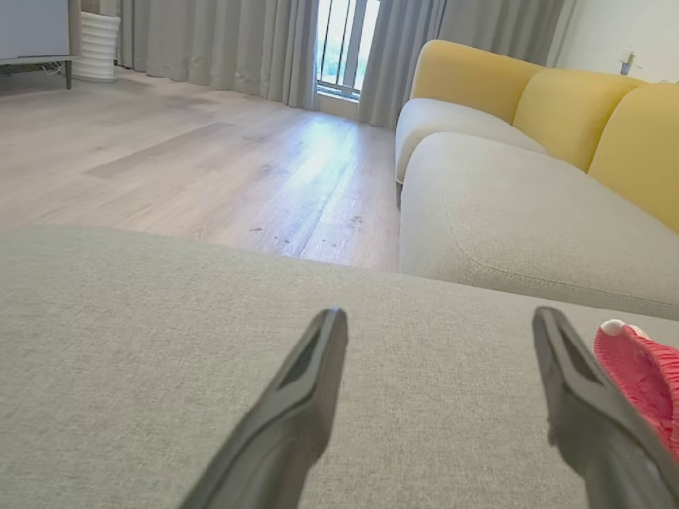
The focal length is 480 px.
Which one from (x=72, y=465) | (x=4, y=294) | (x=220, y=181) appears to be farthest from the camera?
(x=220, y=181)

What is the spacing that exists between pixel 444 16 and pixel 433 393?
3579mm

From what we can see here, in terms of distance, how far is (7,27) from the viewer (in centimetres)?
224.7

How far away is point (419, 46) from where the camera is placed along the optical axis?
11.181 ft

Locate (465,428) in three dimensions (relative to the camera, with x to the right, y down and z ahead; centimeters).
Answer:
(6.6, 9.3, 24.2)

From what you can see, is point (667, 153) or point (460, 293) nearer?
point (460, 293)

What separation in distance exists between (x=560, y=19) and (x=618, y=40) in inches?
44.58

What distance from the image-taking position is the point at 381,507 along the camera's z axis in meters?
0.198

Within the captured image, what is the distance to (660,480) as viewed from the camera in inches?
2.20

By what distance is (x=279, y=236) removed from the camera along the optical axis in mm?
1419

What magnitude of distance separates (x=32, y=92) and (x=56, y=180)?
127.8 centimetres

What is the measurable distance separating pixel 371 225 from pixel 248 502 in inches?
62.58

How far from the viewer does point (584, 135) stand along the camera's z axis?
1.604 meters

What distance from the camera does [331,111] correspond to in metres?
3.707

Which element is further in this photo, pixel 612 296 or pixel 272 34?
pixel 272 34

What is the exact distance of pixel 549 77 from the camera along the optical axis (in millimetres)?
2181

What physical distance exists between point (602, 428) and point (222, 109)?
3169 mm

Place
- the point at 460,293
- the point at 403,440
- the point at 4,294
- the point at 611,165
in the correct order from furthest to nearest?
the point at 611,165
the point at 460,293
the point at 4,294
the point at 403,440

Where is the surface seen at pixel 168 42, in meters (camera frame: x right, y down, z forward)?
(-1.154, -1.461, 3.631)

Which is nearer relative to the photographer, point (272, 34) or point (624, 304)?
point (624, 304)

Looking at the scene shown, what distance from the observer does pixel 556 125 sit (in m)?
1.905

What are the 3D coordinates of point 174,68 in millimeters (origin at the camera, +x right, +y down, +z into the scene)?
(-1130, -1306, 3695)

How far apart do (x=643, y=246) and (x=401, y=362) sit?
2.012ft
